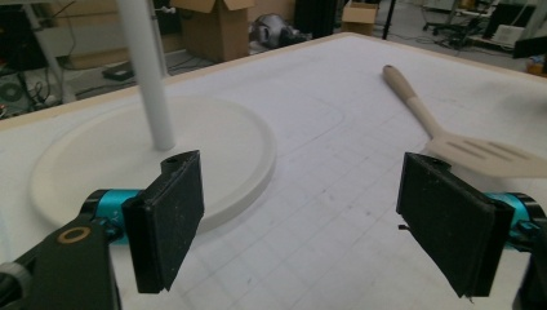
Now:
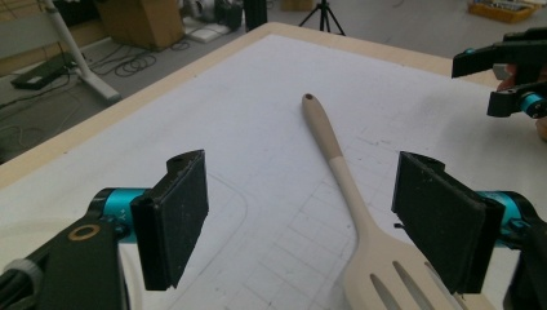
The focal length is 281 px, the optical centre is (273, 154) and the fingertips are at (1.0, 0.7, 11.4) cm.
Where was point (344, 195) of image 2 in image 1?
[420, 119]
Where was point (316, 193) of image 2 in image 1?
[397, 116]
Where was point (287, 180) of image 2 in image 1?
[373, 107]
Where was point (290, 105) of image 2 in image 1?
[371, 73]
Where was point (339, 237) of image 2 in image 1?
[416, 138]
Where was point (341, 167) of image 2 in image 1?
[417, 103]
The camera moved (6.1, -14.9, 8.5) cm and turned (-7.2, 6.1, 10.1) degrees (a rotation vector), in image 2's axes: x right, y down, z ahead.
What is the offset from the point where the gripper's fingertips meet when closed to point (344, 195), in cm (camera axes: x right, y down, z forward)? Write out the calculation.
Match in image 1: (420, 119)
Lens distortion: small
With the camera's turn undone = (420, 119) rotated by (7.2, -6.1, -10.1) degrees = (376, 63)
Shift in y = 63 - 195 = -132 px
Pixels from centre = 63 - 154 = -91 px
Depth = (focal length · move down - pixels from centre · move ahead) / shift = (281 · (-14.9) - (-91) · 8.5) / (-132) = (-4186.9 - (-773.5)) / (-132) = -3413.4 / (-132) = 25.9 cm
Right of the camera = (x - centre x) · depth / focal length = (344 - 273) · 25.9 / 281 = 6.5 cm
Down from the camera = (y - centre y) · depth / focal length = (195 - 154) · 25.9 / 281 = 3.8 cm
Offset = (right, down, depth) - fingertips = (6.5, 3.8, 25.9) - (1.0, 0.7, 11.4) = (5.5, 3.1, 14.5) cm
Is that point where the fingertips would close? no
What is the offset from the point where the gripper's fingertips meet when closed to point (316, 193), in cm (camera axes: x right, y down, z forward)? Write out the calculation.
Match in image 1: (397, 116)
Lens distortion: small
With the camera's turn undone = (397, 116) rotated by (7.2, -6.1, -10.1) degrees = (354, 63)
Shift in y = 63 - 193 = -130 px
Pixels from centre = 63 - 154 = -91 px
Depth = (focal length · move down - pixels from centre · move ahead) / shift = (281 · (-14.9) - (-91) · 8.5) / (-130) = (-4186.9 - (-773.5)) / (-130) = -3413.4 / (-130) = 26.3 cm
Right of the camera = (x - centre x) · depth / focal length = (316 - 273) · 26.3 / 281 = 4.0 cm
Down from the camera = (y - centre y) · depth / focal length = (193 - 154) · 26.3 / 281 = 3.7 cm
Offset = (right, down, depth) - fingertips = (4.0, 3.7, 26.3) - (1.0, 0.7, 11.4) = (3.0, 3.0, 14.9) cm
Is that point where the fingertips would close? no
